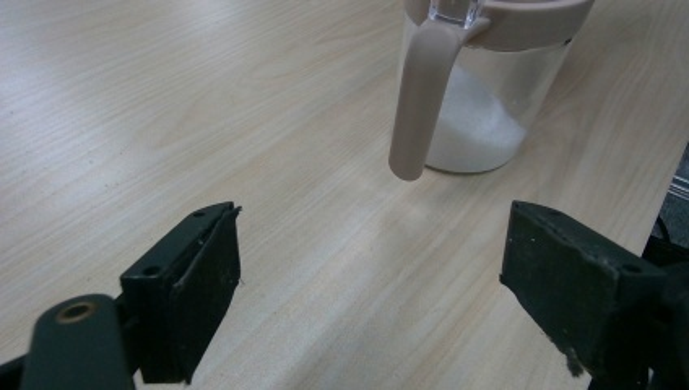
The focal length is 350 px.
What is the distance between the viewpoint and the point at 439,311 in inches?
5.99

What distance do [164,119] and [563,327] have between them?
0.246 meters

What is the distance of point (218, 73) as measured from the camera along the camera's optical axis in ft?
0.896

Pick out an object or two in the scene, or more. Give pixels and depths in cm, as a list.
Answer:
- beige handle (415, 106): 14.1 cm
- jar (478, 122): 17.6 cm

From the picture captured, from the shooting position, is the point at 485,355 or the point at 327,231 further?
the point at 327,231

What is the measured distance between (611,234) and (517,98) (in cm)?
8.5

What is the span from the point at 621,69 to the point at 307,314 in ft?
1.010

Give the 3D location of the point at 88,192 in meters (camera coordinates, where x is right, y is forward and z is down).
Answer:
(-0.143, 0.195, -0.002)

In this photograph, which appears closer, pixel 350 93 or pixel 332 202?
pixel 332 202

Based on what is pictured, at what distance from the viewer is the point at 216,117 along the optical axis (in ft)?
0.782

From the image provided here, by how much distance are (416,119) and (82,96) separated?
24.9 centimetres

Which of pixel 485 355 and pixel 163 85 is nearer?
pixel 485 355

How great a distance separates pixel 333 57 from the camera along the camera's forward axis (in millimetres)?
289

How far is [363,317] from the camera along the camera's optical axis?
150mm

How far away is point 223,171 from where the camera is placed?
206 millimetres

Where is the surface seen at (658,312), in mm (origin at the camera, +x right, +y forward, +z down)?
(55, 61, 20)

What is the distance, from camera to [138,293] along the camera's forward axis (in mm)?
63

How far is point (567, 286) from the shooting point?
7.2 cm
